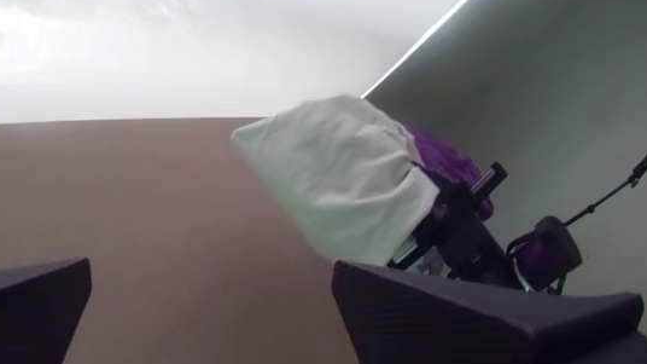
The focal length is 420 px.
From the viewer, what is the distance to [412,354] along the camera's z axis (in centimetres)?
7.7

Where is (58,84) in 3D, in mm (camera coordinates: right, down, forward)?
(-448, -171, 596)

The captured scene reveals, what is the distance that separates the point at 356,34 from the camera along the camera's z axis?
96.9cm

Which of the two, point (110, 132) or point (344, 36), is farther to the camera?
point (344, 36)

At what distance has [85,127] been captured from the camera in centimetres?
50.1

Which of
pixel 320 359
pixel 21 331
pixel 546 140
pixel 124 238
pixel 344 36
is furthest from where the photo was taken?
pixel 546 140

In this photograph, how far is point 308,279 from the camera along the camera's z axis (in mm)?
643

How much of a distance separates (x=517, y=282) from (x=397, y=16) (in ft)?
2.569

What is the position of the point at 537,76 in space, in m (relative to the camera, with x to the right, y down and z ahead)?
(1.041, -0.460, 1.739)

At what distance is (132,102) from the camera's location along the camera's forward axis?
0.742 m

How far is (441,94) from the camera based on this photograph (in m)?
1.857

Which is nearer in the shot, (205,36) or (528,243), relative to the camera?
(528,243)

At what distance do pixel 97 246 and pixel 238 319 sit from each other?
8.14 inches

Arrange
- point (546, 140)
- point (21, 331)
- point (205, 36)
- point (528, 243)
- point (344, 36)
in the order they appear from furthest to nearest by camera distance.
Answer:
point (546, 140) > point (344, 36) > point (205, 36) > point (528, 243) > point (21, 331)

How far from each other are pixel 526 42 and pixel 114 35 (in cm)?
181.5

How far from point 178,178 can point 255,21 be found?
1.189 ft

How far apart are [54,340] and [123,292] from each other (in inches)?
15.89

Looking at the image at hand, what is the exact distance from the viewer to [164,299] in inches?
18.19

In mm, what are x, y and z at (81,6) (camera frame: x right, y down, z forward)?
(-347, -266, 503)

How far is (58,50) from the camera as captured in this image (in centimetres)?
54.1

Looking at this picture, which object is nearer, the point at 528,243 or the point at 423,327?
the point at 423,327

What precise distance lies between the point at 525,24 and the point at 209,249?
5.652ft

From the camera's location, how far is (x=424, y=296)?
74 mm
